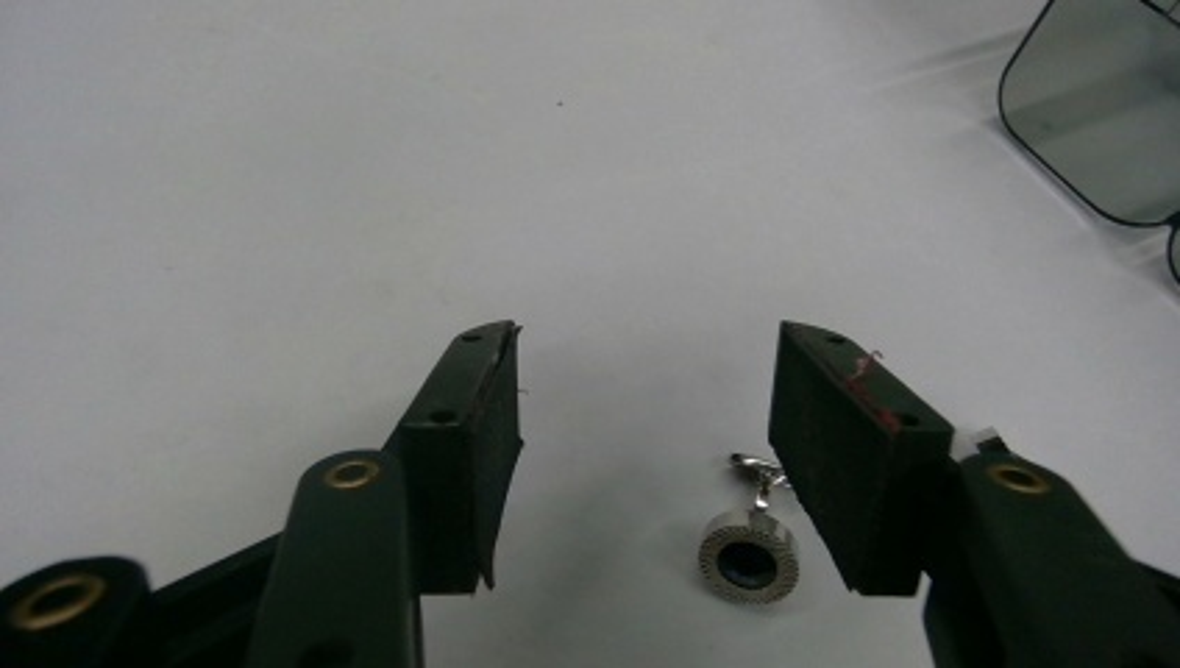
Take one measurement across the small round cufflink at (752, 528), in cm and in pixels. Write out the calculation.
Real span: about 1.5 cm
Edges: (705, 528), (788, 528)
Apparent span = 788 - 705 = 83 px
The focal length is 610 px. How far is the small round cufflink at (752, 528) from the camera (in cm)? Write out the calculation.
Depth = focal length * real span / apparent span = 610 * 1.5 / 83 = 11.0 cm
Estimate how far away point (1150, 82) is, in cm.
18.8
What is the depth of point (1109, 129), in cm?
17.8
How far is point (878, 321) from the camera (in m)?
0.15
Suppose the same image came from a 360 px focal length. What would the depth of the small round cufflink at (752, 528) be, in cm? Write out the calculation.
Depth = focal length * real span / apparent span = 360 * 1.5 / 83 = 6.5 cm
